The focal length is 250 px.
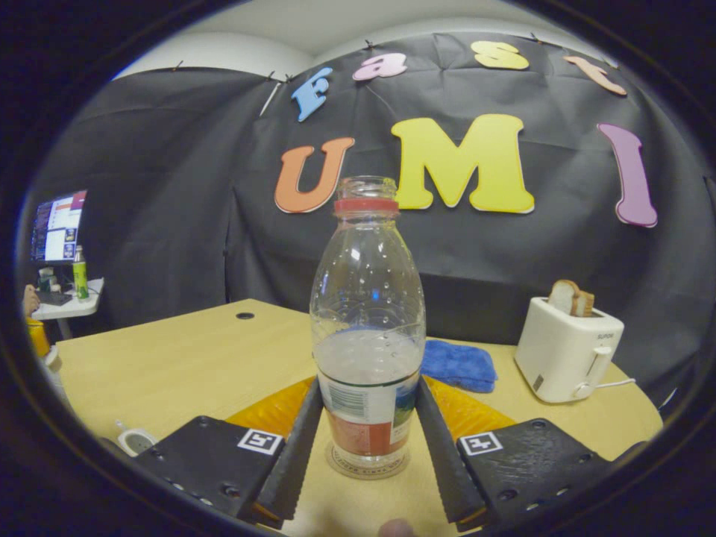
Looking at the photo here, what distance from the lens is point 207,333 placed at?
0.511 metres

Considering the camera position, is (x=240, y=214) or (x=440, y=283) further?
(x=240, y=214)

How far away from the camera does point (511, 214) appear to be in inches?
16.98

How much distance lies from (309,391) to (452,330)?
0.498 metres

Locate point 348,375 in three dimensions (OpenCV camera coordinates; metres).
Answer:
(-0.005, 0.052, 0.094)

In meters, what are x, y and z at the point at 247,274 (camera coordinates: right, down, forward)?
(-0.456, 0.024, 0.919)

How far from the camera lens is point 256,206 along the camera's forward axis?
857 millimetres

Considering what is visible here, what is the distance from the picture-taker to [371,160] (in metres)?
0.624

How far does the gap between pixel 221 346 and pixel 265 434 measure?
494 mm

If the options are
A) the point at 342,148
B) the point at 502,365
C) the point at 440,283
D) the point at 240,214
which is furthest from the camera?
the point at 240,214

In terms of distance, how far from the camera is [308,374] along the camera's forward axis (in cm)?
38.3

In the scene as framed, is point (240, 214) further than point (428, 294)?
Yes

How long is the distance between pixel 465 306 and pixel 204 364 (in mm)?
578

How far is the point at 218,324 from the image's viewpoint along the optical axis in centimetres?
57.5

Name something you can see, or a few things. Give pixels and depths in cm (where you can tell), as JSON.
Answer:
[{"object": "water bottle", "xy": [368, 328]}, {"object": "round coaster", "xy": [367, 464]}, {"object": "white toaster", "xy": [567, 349], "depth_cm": 22.3}, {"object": "teapot", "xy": [134, 440]}, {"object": "blue cloth", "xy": [459, 365], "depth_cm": 38.2}]

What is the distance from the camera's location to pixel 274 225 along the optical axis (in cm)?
79.9

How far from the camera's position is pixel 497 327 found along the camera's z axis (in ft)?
1.548

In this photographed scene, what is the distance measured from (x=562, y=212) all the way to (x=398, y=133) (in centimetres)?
49.1
